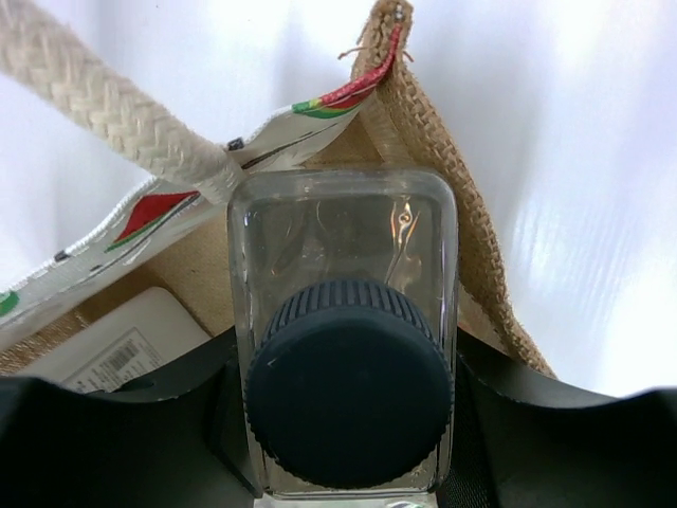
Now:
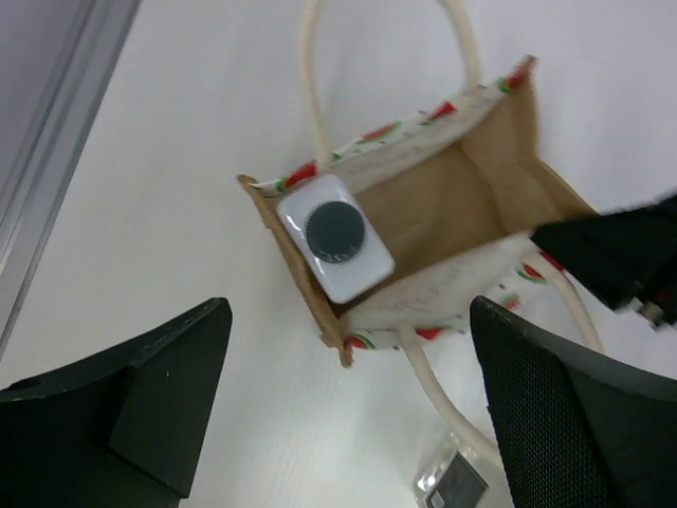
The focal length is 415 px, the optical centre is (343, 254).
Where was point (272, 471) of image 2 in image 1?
out of view
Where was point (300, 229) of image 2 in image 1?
moved
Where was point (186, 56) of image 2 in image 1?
out of view
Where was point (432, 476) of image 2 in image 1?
out of view
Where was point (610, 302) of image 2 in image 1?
moved
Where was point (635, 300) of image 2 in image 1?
out of view
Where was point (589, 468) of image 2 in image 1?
on the gripper
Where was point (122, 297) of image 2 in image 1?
out of view
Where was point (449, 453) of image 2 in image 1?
out of view
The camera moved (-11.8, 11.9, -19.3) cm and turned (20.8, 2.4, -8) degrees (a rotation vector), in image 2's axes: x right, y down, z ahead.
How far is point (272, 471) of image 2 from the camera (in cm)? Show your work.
In image 1: out of view, so can't triangulate
Depth by eye ≈ 38.9 cm
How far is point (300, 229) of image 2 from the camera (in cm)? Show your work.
In image 1: it moved, so can't triangulate
Depth by eye ≈ 25.2 cm
